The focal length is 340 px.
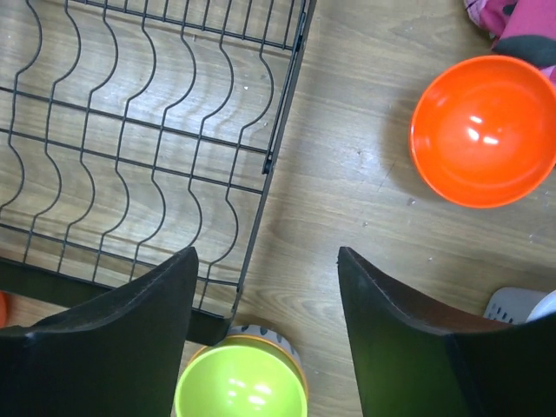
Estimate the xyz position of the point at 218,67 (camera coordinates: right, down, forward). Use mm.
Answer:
(-57, -133, 315)

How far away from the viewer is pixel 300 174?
0.324 meters

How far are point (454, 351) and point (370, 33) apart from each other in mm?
315

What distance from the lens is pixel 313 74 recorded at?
0.311 m

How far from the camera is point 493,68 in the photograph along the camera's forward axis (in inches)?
10.00

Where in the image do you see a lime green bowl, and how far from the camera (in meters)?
(241, 382), 0.318 meters

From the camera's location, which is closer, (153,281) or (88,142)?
(153,281)

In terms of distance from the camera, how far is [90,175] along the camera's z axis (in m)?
0.337

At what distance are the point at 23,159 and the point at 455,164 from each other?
411mm

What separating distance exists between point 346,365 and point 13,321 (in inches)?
14.07

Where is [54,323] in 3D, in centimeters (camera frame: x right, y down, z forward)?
(-4.8, 2.4, 7.2)

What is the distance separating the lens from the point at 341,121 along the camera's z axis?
315 millimetres

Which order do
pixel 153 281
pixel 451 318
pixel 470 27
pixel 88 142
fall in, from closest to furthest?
pixel 451 318 → pixel 153 281 → pixel 470 27 → pixel 88 142

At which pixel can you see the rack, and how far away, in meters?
[131, 130], 0.328 meters

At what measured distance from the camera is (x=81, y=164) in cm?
33.5

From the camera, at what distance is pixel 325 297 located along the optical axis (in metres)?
0.338

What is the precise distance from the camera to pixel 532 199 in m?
0.312

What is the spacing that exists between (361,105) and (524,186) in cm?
14.7

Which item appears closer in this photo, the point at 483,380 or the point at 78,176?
the point at 483,380
